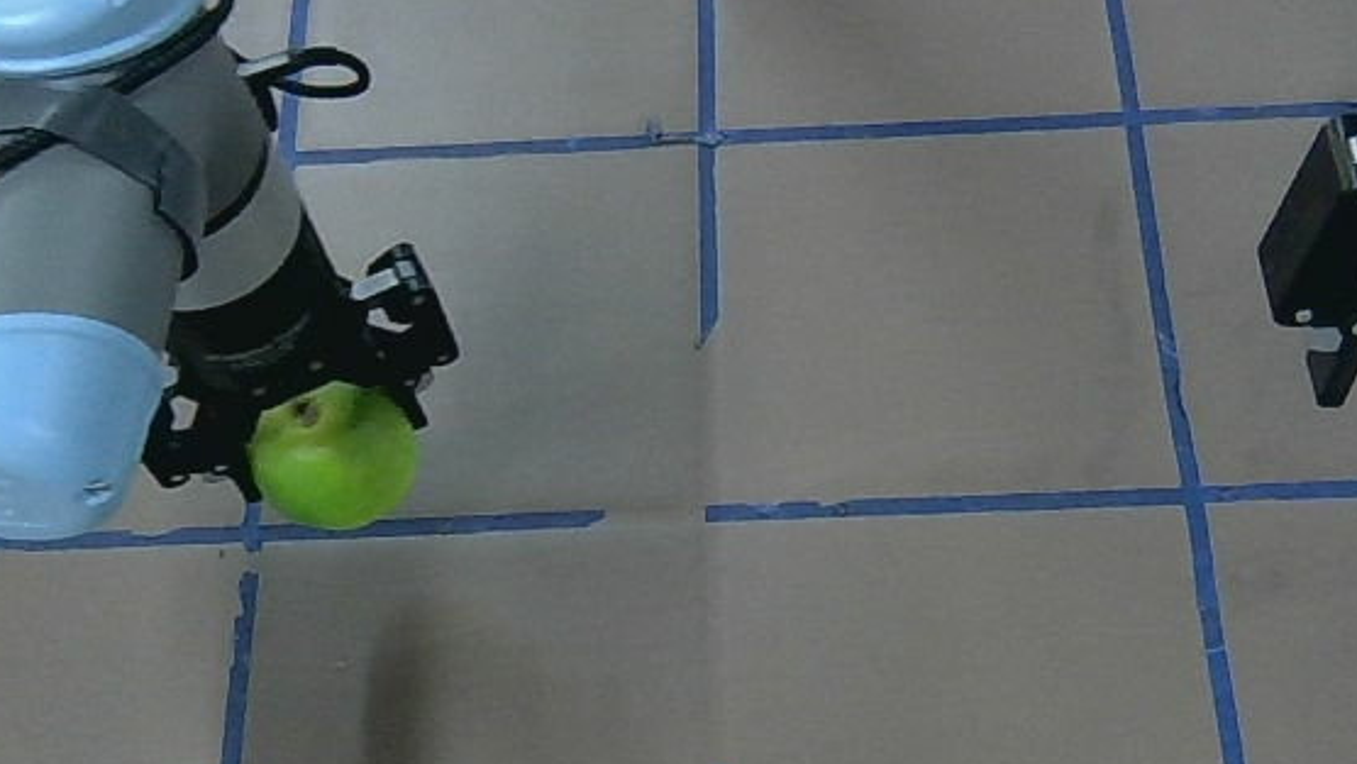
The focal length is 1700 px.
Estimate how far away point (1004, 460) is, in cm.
88.6
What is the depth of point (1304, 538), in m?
0.862
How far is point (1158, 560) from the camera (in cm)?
86.1
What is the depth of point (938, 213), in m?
0.951
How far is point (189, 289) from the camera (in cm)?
61.4
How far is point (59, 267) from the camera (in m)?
0.489
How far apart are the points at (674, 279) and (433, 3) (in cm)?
25.4
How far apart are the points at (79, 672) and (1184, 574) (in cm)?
56.3
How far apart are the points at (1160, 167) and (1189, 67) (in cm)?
7.7
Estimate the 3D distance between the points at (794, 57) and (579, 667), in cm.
39.4
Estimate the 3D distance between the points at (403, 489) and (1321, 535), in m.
0.472
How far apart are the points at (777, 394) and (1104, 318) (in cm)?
18.1
